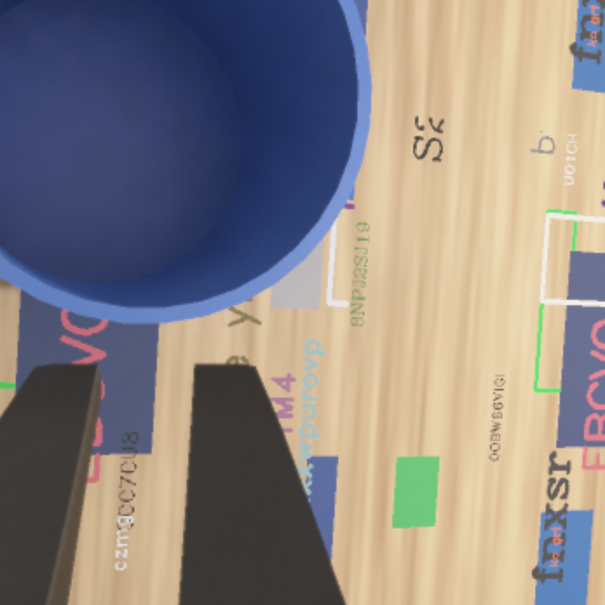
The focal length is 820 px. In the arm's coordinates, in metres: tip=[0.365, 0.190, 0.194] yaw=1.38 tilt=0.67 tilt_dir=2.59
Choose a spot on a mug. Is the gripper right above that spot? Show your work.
Mug: pixel (129, 82)
Spot straight below the gripper: (62, 289)
Offset right in the image: about 0.019 m
Offset up in the image: about 0.060 m
Image right, in the arm's axes = (cos(yaw), sin(yaw)) = (cos(1.38), sin(1.38)) = (0.190, 0.982)
Image up, in the arm's axes = (-sin(yaw), cos(yaw)) = (-0.982, 0.190)
Move = offset right * image right + offset up * image up = 0.019 * (0.190, 0.982) + 0.060 * (-0.982, 0.190) = (-0.055, 0.030) m
New position = tip + move = (0.365, 0.190) + (-0.055, 0.030) = (0.310, 0.220) m
Length of the move = sqrt((-0.055)^2 + 0.030^2) = 0.063 m
Lined up (within 0.02 m)? 0.063 >= 0.02, so no
